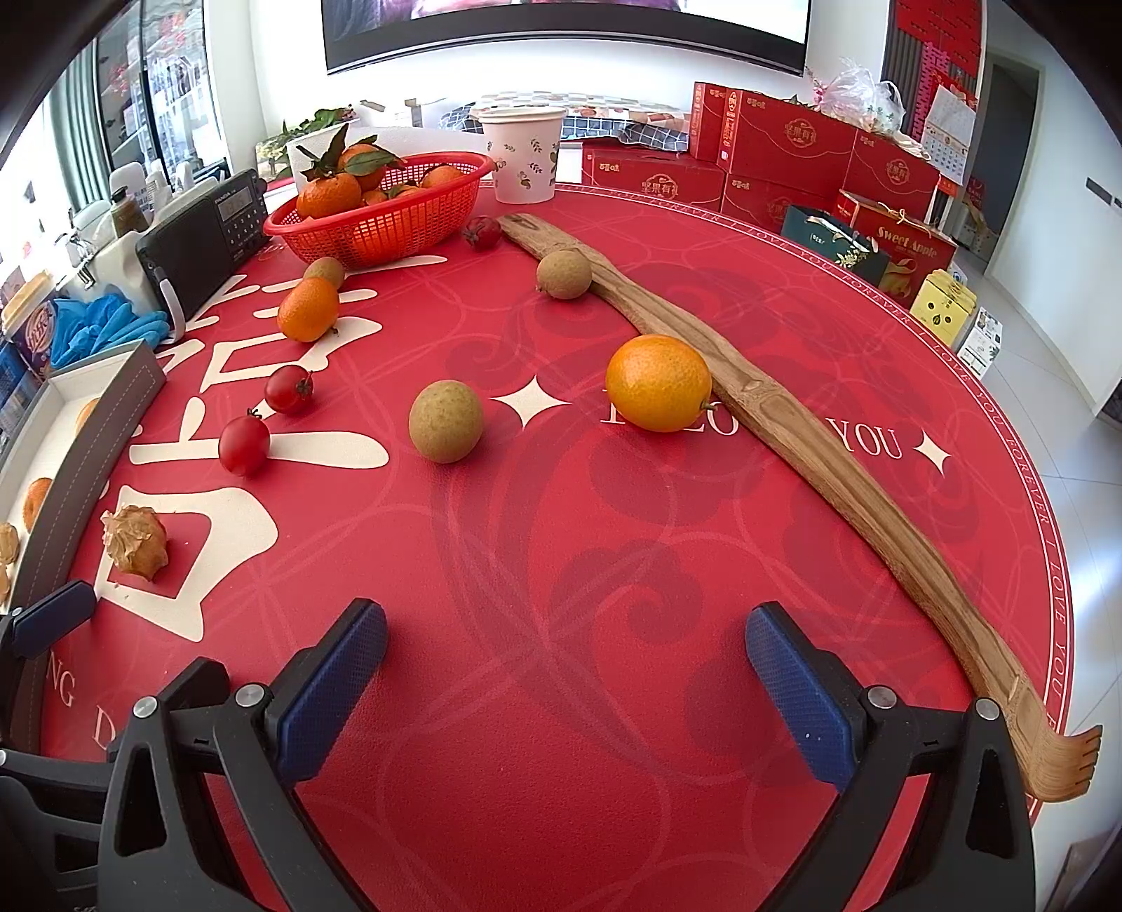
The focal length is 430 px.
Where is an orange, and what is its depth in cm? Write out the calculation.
Pixel: (660, 384)
Edge pixels: (610, 361), (706, 404)
Span in the image = √((706 − 610)² + (404 − 361)²) = 105 px
Real span ≈ 3.5 cm
Depth = focal length × real span ÷ span in the image = 430 × 3.5 ÷ 105 = 14.3 cm
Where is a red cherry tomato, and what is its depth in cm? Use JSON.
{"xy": [289, 384], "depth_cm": 15.1}
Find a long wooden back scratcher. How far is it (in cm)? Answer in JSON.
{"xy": [785, 422], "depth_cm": 14.9}
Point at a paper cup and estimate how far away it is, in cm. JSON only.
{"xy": [524, 137], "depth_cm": 25.8}
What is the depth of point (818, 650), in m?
0.081
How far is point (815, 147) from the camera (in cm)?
83.9
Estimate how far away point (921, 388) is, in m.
0.184
